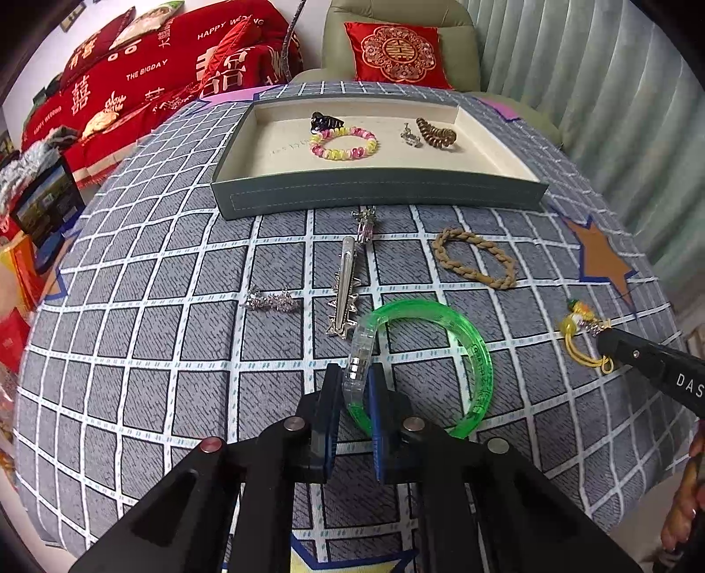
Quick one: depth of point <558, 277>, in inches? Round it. The camera is 7 inches from point <558, 277>.
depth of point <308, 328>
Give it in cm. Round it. Approximately 14 centimetres.
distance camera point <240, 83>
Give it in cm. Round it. 65 centimetres from the camera.
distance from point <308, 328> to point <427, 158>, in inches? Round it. Just about 9 inches.
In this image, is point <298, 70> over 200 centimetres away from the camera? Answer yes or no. no
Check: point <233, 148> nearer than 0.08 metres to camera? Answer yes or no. no
